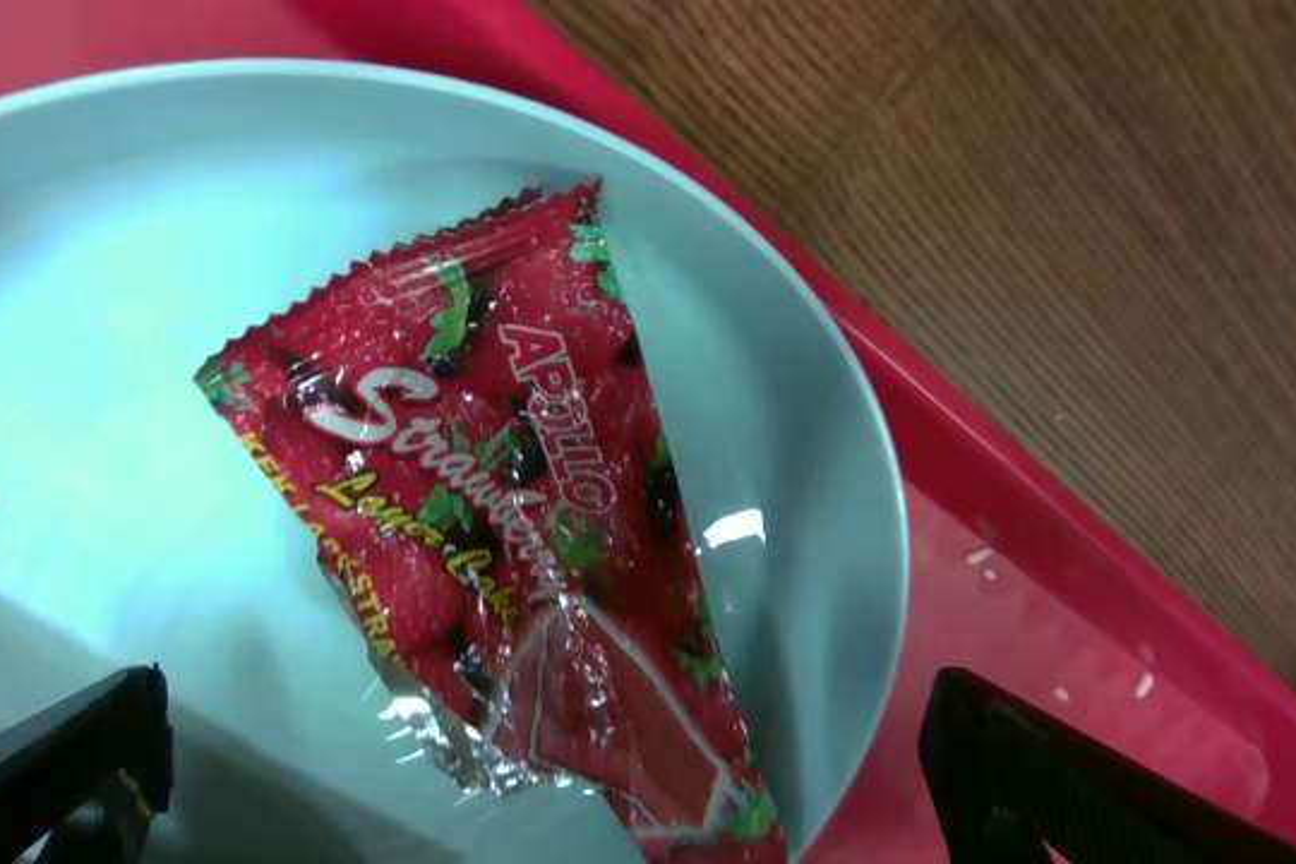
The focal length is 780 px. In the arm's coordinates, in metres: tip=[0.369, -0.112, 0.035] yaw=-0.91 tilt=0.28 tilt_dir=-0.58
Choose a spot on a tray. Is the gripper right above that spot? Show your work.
Tray: pixel (1047, 610)
Spot straight below the gripper: (505, 611)
Gap right in the image ~ 0.127 m
Gap up in the image ~ -0.033 m
Image right, in the arm's axes = (cos(yaw), sin(yaw)) = (cos(-0.91), sin(-0.91)) = (0.614, -0.790)
Image up, in the arm's axes = (-sin(yaw), cos(yaw)) = (0.790, 0.614)
Move = gap right * image right + gap up * image up = 0.127 * (0.614, -0.790) + (-0.033) * (0.790, 0.614) = (0.052, -0.121) m
New position = tip + move = (0.369, -0.112) + (0.052, -0.121) = (0.421, -0.233) m
Length of the move = sqrt(0.052**2 + (-0.121)**2) = 0.132 m
Lined up (within 0.02 m)? 0.132 >= 0.02, so no
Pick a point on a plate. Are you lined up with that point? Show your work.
Plate: pixel (39, 529)
Spot straight below the gripper: (505, 611)
Gap right in the image ~ -0.065 m
Gap up in the image ~ 0.013 m
Image right, in the arm's axes = (cos(yaw), sin(yaw)) = (cos(-0.91), sin(-0.91)) = (0.614, -0.790)
Image up, in the arm's axes = (-sin(yaw), cos(yaw)) = (0.790, 0.614)
Move = gap right * image right + gap up * image up = -0.065 * (0.614, -0.790) + 0.013 * (0.790, 0.614) = (-0.030, 0.059) m
New position = tip + move = (0.369, -0.112) + (-0.030, 0.059) = (0.339, -0.053) m
Length of the move = sqrt((-0.030)**2 + 0.059**2) = 0.066 m
Lined up (within 0.02 m)? 0.066 >= 0.02, so no
